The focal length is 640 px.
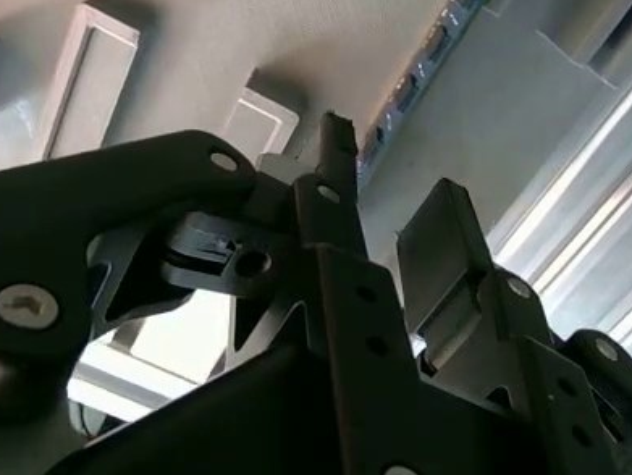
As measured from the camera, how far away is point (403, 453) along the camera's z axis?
0.071 m

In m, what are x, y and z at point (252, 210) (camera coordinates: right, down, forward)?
(-0.011, -0.005, 0.112)

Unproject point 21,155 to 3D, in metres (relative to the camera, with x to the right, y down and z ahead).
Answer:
(-0.092, -0.026, 0.203)

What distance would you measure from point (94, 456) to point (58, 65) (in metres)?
0.151

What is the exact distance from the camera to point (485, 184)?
198 millimetres

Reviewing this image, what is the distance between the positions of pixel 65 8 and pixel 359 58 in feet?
0.271

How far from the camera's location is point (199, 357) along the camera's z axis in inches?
9.89

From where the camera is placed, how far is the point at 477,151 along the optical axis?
192 mm

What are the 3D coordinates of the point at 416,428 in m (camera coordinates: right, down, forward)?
(0.012, 0.022, 0.075)

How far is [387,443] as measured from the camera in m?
0.071

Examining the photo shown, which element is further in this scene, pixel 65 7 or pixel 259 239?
pixel 65 7

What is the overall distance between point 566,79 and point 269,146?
87 millimetres

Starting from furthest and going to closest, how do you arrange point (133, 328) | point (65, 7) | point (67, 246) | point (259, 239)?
point (133, 328), point (65, 7), point (259, 239), point (67, 246)

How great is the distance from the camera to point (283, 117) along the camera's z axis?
0.177 metres

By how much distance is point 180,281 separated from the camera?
0.110 metres

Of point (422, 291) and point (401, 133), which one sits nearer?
point (422, 291)

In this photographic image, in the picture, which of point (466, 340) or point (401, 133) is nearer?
point (466, 340)

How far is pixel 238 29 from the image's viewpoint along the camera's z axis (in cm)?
17.7

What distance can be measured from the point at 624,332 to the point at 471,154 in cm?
9.7

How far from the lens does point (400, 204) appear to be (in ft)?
0.666

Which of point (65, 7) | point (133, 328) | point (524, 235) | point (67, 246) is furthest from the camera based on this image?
point (133, 328)

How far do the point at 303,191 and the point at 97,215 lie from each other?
0.041 metres

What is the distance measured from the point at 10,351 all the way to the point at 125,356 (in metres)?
0.194
